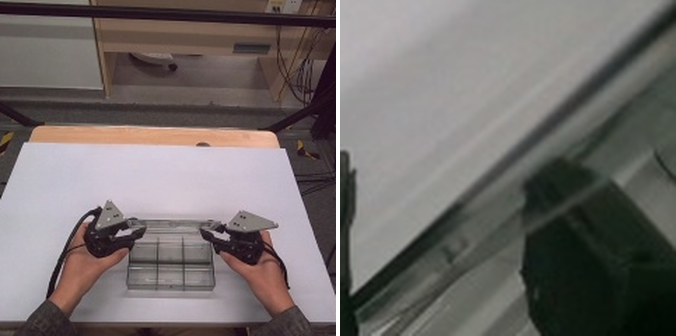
Depth estimate for pixel (655,120), please.
9.1 inches
Camera-to-pixel (552,17) range?
10.1 inches
I'm trying to figure out if pixel (520,86) or pixel (517,283) is closer to the camera. Which?
pixel (517,283)
Give the depth of pixel (445,80) relative to the camera.
8.9 inches
